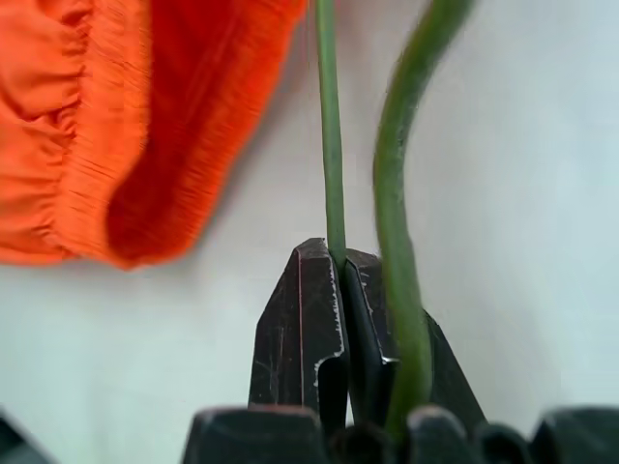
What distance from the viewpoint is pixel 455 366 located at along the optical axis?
6.0 centimetres

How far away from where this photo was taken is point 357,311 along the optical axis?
0.067m

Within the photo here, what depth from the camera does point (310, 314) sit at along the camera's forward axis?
0.063m

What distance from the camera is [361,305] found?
0.066 metres

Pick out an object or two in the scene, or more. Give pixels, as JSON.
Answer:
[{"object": "orange waistband", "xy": [105, 135]}, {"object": "thin green strand", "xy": [328, 145]}]

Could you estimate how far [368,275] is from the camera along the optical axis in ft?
0.233

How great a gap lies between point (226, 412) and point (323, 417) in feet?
0.054

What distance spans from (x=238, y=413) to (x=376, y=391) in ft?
0.075

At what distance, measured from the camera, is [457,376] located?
5.9cm

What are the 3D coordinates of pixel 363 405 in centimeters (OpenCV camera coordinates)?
(1.0, 2.9, 6.4)

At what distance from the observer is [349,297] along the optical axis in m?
0.071

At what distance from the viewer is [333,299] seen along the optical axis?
66 mm

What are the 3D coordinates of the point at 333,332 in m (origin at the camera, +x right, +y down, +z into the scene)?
(0.004, 0.016, 0.060)
